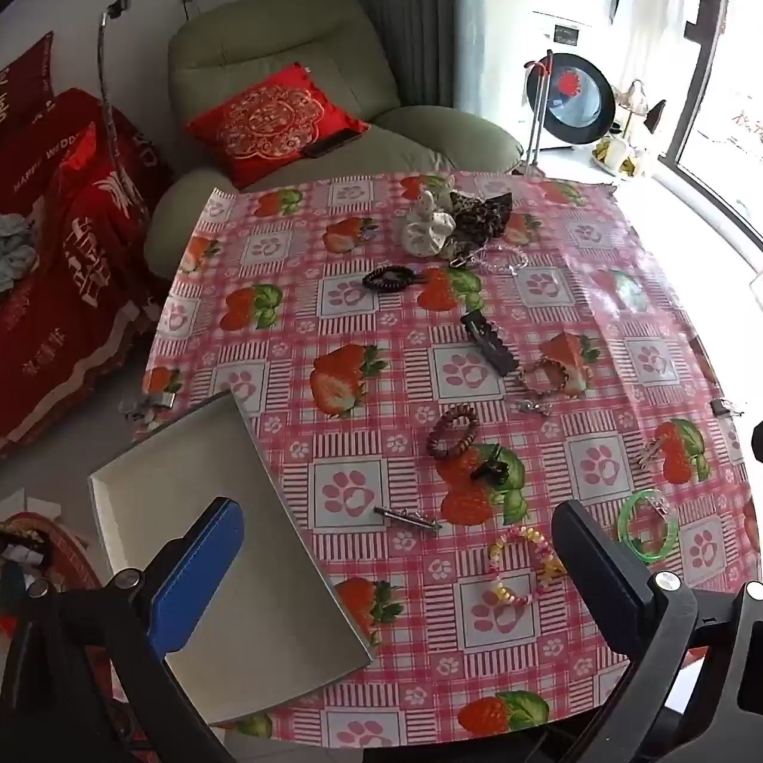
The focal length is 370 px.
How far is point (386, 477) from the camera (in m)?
0.340
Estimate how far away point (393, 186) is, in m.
0.561
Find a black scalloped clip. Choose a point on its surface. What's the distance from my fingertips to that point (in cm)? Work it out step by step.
Where the fingertips would meet: pixel (394, 490), depth ≈ 13.1 cm
Black scalloped clip: pixel (479, 328), depth ≈ 39.8 cm
Forward = object depth - fingertip depth = 39.8 - 13.1 = 26.7 cm
Right of the fingertips ≈ 9.4 cm
Down from the fingertips ≈ -10.9 cm
Straight-line distance = √(forward² + right² + down²) = √(26.7² + 9.4² + (-10.9)²) = 30.3 cm
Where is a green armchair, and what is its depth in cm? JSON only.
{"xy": [416, 134], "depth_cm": 84.5}
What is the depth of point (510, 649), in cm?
26.0
